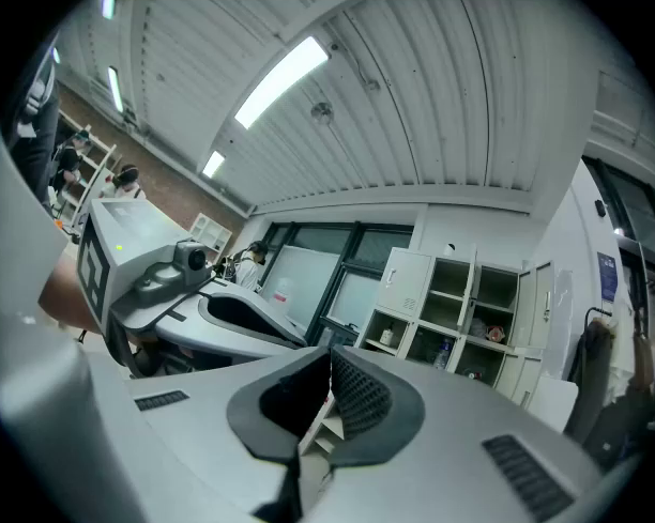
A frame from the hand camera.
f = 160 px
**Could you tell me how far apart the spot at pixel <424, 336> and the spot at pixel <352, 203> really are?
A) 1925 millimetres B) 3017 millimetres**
A)

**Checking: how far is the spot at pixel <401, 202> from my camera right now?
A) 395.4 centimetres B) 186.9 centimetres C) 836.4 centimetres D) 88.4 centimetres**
B)

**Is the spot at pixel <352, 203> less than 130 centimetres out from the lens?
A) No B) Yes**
A)

